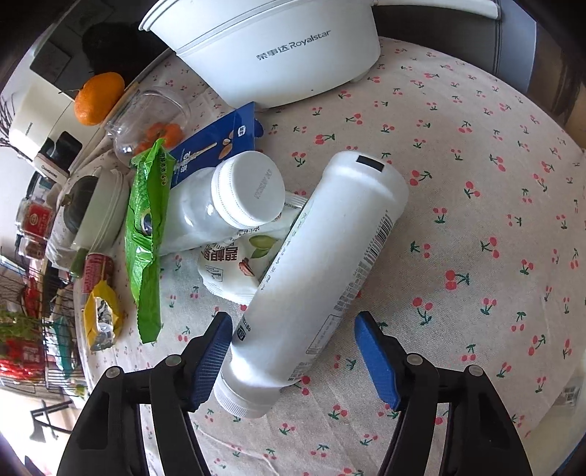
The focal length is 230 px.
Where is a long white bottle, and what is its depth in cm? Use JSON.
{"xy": [322, 278], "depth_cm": 10.2}
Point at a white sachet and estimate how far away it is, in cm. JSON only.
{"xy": [234, 264], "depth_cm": 14.8}
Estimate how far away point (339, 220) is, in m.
0.103
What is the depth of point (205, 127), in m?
0.212
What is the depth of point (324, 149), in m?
0.171
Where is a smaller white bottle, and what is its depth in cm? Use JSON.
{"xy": [227, 204], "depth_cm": 9.9}
